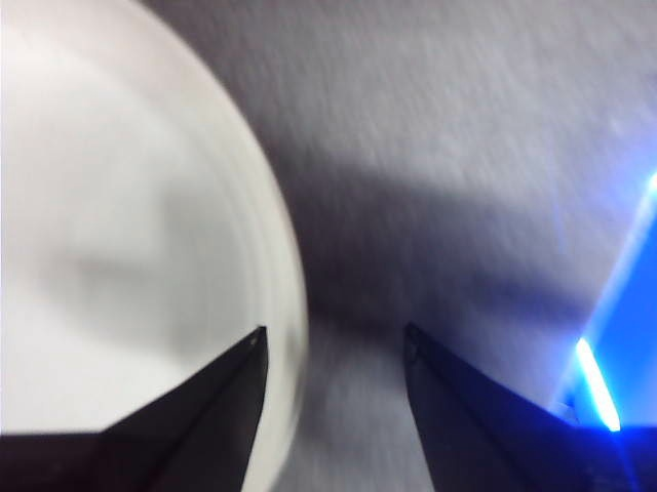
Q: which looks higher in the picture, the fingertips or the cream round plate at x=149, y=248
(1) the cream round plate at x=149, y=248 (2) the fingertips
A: 1
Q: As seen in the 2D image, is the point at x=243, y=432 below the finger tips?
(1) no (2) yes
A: 2
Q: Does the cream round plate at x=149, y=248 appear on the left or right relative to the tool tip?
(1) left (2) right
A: 1
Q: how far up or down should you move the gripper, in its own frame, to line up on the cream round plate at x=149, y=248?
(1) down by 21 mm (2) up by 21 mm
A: 2
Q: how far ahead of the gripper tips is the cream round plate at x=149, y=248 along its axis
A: 18 mm.
